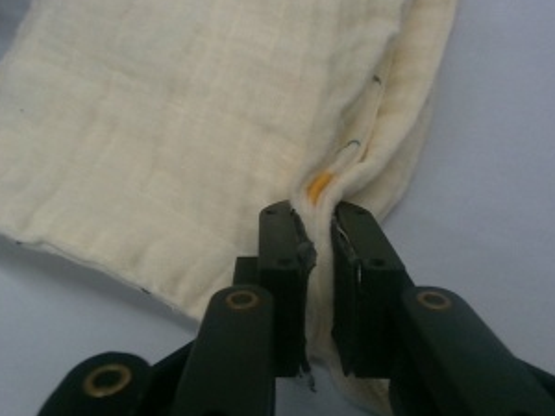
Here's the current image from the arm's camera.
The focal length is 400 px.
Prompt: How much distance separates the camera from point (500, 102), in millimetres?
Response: 135

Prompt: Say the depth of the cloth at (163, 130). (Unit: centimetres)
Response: 13.0

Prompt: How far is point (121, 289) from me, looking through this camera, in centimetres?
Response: 13.1

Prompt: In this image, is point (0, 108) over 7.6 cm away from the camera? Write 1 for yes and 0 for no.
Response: 1

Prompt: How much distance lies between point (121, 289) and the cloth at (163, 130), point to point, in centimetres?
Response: 5.4

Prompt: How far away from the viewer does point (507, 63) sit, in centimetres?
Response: 13.8

